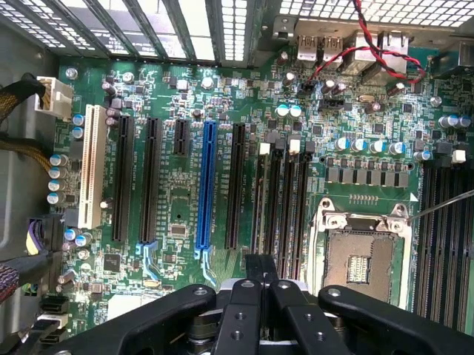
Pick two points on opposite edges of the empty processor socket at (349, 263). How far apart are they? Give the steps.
True size: about 4.9 cm
Edge pixels: (326, 262), (391, 267)
Size in the image = sqrt((391 - 326)^2 + (267 - 262)^2) = 65 px
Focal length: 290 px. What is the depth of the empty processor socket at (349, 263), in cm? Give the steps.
Distance from the camera = focal length * true size / size in the image = 290 * 4.9 / 65 = 21.9 cm
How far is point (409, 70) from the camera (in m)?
0.215
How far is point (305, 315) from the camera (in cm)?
8.7
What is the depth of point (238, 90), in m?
0.215
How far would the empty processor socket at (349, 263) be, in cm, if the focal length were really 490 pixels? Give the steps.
Distance from the camera = focal length * true size / size in the image = 490 * 4.9 / 65 = 36.9 cm
